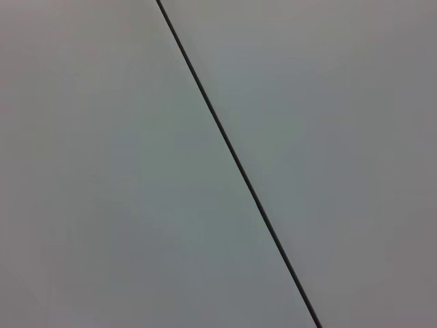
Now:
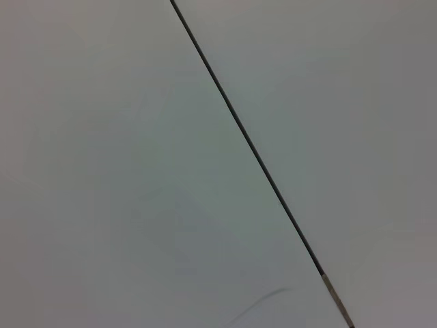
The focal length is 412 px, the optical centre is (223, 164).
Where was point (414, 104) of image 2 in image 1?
out of view
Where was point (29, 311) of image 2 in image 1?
out of view
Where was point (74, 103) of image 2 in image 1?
[89, 200]
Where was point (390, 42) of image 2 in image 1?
out of view
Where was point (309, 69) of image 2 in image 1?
[354, 174]
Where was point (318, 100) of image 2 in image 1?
[364, 210]
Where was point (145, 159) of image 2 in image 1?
[162, 268]
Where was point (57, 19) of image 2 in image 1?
[82, 109]
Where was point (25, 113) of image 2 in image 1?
[35, 208]
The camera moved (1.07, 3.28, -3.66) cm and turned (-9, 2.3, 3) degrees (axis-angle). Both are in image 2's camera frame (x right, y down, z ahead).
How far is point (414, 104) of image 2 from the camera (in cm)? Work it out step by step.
Same point in image 1: out of view, so can't triangulate
Estimated depth: about 33.1 cm
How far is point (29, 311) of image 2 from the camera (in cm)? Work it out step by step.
Same point in image 1: out of view, so can't triangulate
Estimated depth: about 31.2 cm
